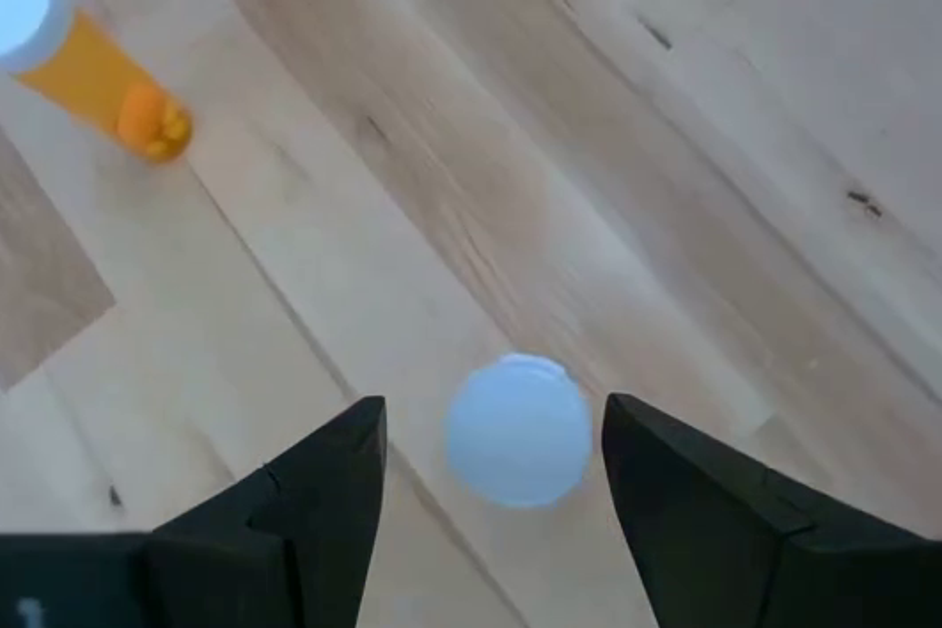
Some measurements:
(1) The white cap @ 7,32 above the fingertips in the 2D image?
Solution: Yes.
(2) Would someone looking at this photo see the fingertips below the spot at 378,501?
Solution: No.
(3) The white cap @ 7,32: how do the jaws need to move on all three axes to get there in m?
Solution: Move 0.105 metres left, 0.071 metres up and 0.040 metres forward.
